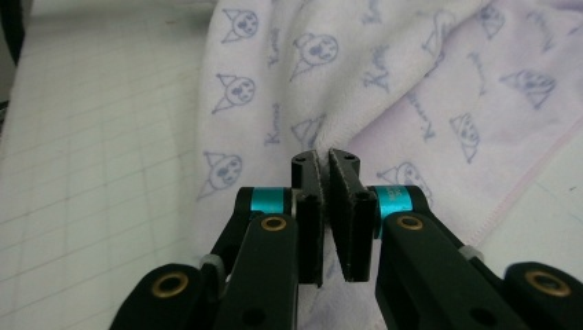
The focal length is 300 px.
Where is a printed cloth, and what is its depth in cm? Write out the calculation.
Location: (432, 85)
Edges: (198, 129), (576, 129)
Apparent size = 576 - 198 = 378 px
Real size: about 22.4 cm
Distance from the camera = focal length * real size / apparent size = 300 * 22.4 / 378 = 17.8 cm
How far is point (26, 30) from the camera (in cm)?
31.5
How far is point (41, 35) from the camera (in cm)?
30.7
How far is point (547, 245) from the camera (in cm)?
14.2
